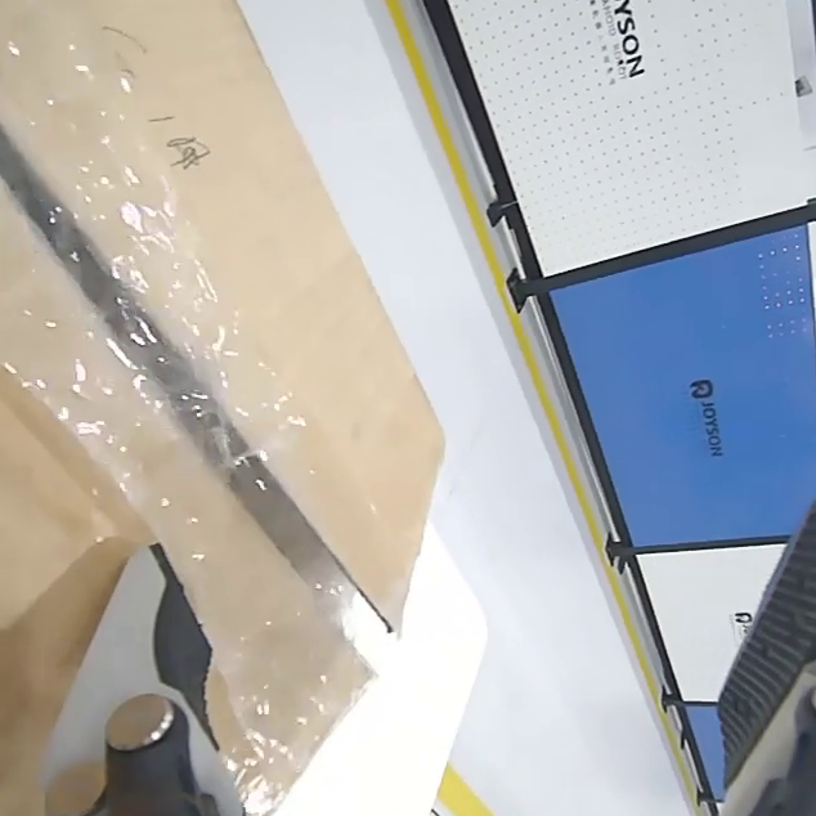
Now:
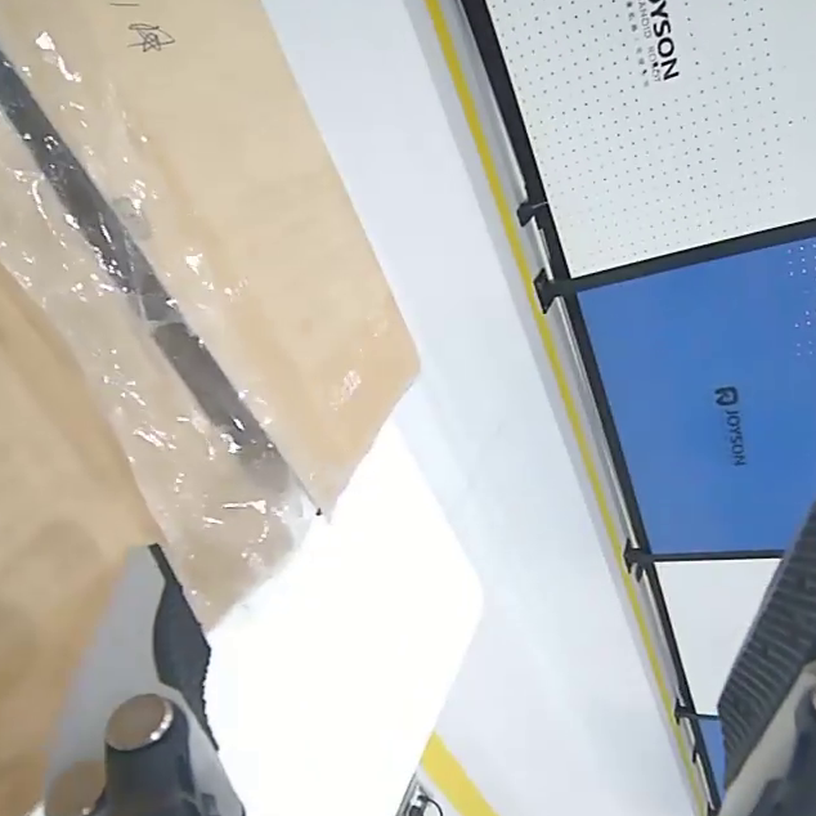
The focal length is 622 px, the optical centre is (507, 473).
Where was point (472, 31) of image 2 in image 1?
[435, 31]
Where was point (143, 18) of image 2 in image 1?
[180, 132]
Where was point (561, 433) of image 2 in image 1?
[541, 432]
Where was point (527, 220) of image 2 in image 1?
[497, 220]
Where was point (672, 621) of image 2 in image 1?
[656, 611]
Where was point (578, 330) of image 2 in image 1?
[552, 328]
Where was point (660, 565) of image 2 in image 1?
[642, 557]
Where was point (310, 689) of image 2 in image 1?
[334, 743]
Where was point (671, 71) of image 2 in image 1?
[636, 68]
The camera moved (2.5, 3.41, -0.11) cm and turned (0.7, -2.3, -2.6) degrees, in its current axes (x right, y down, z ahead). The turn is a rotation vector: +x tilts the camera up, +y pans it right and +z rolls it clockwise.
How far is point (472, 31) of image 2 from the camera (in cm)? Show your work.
In image 1: (435, 31)
Lens distortion: too large to triangulate
Depth ≈ 203.1 cm
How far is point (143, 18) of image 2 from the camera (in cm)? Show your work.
In image 1: (180, 132)
Lens distortion: too large to triangulate
Depth ≈ 15.9 cm
